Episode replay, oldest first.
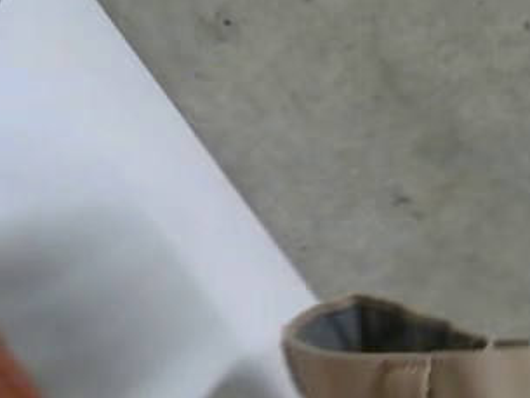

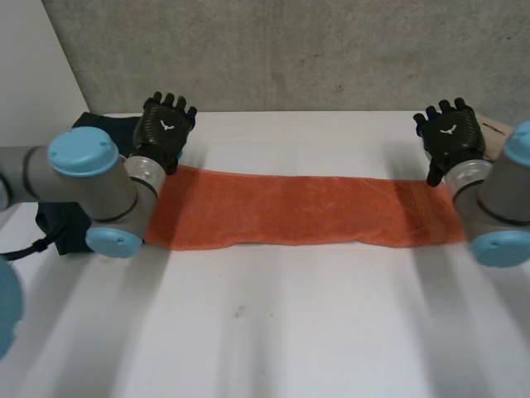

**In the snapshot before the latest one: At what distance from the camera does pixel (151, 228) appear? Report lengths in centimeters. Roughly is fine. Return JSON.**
{"estimate_cm": 41}

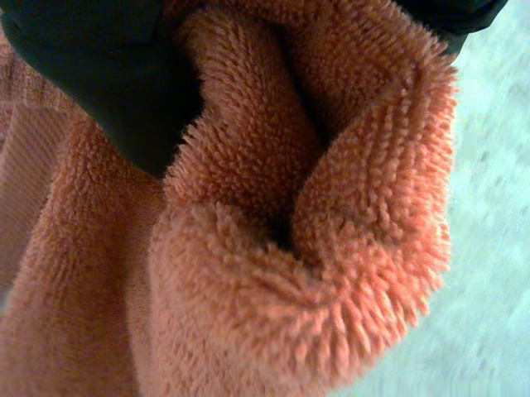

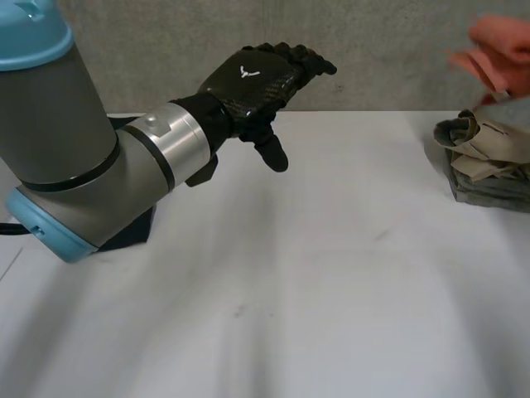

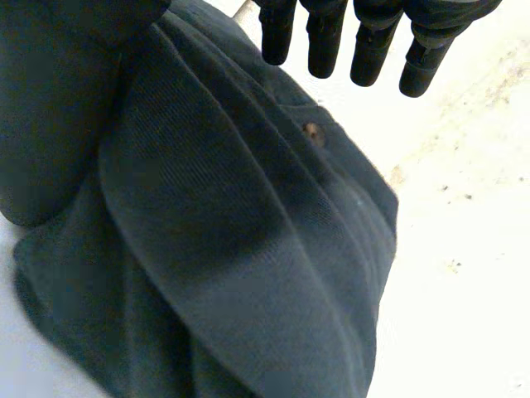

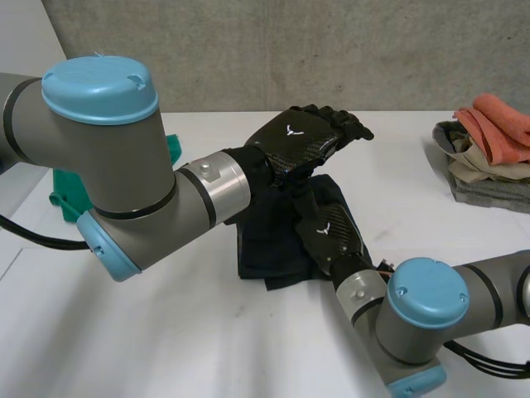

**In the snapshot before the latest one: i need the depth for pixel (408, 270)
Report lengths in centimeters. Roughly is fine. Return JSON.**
{"estimate_cm": 60}

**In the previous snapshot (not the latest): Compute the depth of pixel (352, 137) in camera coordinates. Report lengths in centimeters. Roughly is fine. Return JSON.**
{"estimate_cm": 68}

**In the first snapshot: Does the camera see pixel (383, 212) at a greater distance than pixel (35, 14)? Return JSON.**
{"estimate": true}

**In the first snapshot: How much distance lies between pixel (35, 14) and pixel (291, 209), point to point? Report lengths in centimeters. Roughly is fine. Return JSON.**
{"estimate_cm": 25}

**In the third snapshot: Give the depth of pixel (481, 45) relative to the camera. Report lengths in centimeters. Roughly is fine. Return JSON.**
{"estimate_cm": 67}

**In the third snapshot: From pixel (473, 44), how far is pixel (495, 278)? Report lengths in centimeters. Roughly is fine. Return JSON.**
{"estimate_cm": 47}

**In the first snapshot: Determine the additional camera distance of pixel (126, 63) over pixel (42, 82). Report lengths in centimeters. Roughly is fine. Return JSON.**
{"estimate_cm": 15}

